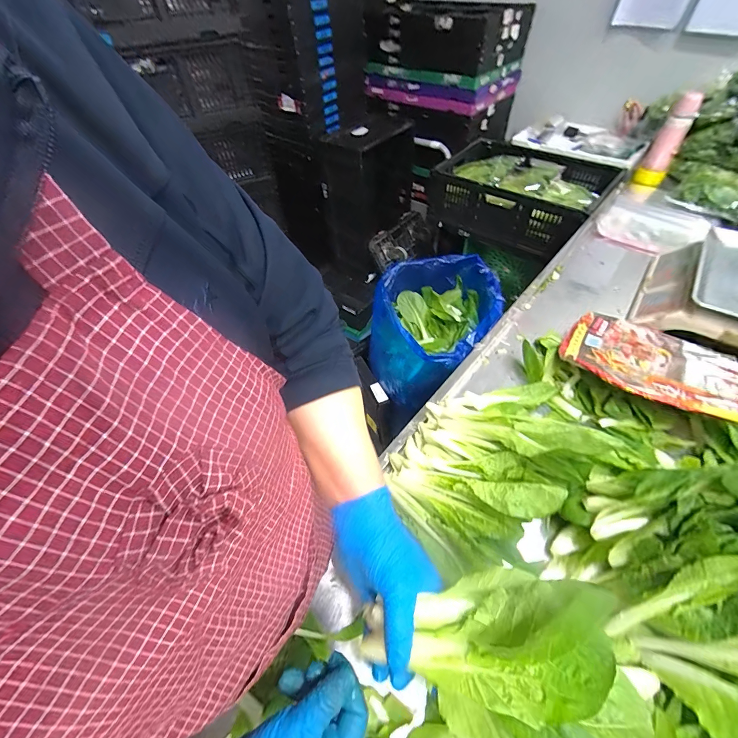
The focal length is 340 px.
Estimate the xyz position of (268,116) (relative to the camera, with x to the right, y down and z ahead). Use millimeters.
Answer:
(-454, -1138, 1541)

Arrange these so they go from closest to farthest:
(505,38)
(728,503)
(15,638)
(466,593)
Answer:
1. (15,638)
2. (466,593)
3. (728,503)
4. (505,38)

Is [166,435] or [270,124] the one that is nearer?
[166,435]

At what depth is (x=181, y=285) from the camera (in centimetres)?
17.6

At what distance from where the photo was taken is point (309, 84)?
1392 millimetres

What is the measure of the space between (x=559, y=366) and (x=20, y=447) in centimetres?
78.2

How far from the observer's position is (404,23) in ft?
4.565

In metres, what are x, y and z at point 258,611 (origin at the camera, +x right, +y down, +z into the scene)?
(-0.083, 0.182, 0.257)

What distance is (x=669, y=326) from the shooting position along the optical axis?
721 millimetres

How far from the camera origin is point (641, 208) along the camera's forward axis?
44.02 inches

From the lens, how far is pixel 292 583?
0.291m

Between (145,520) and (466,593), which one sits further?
(466,593)

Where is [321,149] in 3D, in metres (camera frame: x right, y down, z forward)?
(-0.207, -0.957, 1.492)

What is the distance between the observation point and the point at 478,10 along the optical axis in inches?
48.35

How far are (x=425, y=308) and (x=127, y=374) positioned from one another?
85.9cm

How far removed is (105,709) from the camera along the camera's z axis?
162mm

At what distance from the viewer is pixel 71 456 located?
0.132 meters

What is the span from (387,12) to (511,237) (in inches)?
41.93

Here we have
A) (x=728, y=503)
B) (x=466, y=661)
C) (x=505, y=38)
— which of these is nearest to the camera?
(x=466, y=661)

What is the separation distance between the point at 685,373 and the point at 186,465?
0.860m

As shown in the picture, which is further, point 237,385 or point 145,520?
point 237,385

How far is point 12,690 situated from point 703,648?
0.529 m

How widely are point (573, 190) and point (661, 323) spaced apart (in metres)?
0.773
